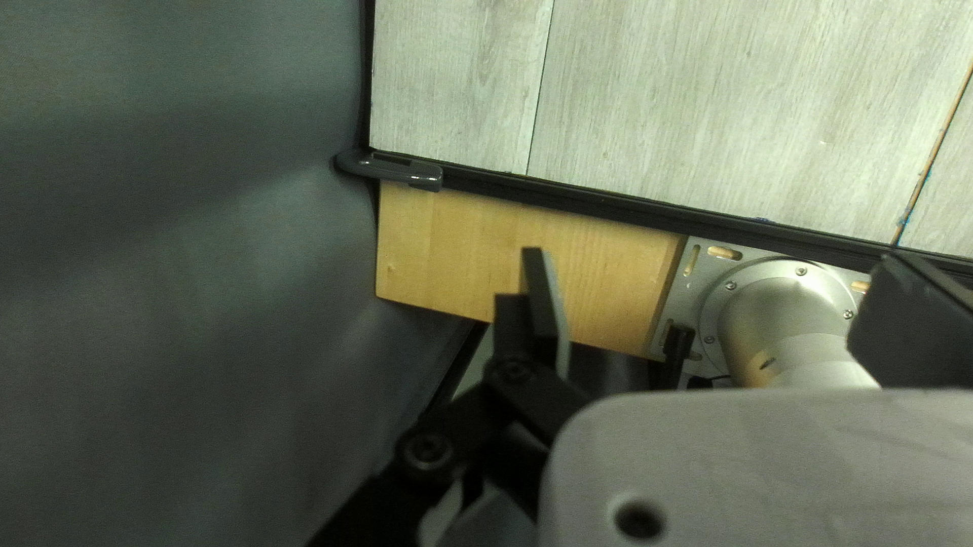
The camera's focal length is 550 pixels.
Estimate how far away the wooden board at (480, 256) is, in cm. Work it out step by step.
True size ≈ 28.9 cm
Opposite edges: (379, 235), (664, 296)
Size in the image = √((664 - 379)² + (296 - 235)²) = 291 px
Depth = focal length · true size / size in the image = 550 · 28.9 / 291 = 54.6 cm
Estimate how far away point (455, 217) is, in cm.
53.8
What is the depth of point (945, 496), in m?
0.067
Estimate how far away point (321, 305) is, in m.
0.508
